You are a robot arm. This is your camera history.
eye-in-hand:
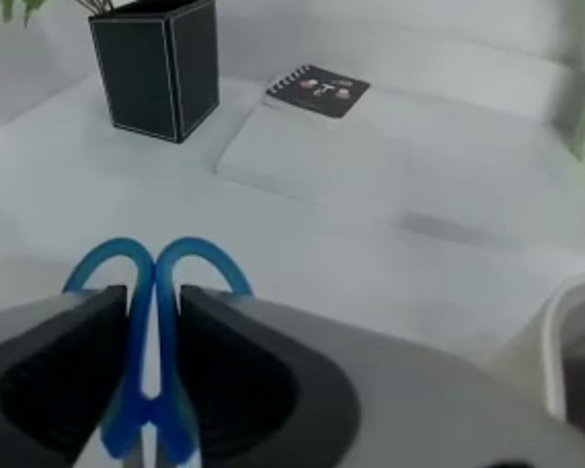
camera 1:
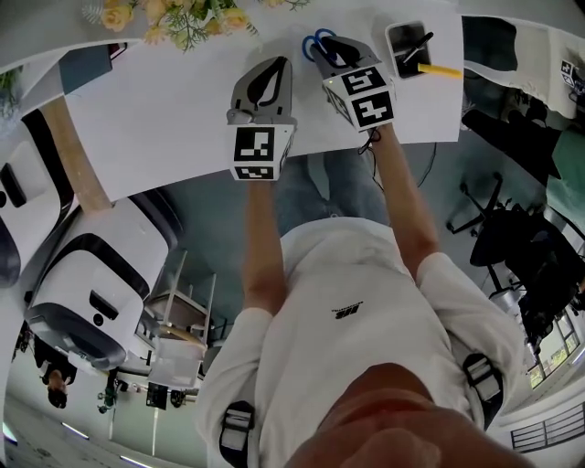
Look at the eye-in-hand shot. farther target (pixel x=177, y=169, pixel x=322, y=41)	Pixel x=322, y=41
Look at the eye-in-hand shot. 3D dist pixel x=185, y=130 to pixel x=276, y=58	181 millimetres
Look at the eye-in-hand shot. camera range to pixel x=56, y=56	282 millimetres
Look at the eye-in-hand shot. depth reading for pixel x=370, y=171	250 millimetres
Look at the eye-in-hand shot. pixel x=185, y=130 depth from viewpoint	264 millimetres
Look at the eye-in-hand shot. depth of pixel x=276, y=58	363 millimetres
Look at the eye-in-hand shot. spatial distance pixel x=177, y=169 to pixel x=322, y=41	243 millimetres
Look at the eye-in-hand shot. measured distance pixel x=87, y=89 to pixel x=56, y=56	67 millimetres
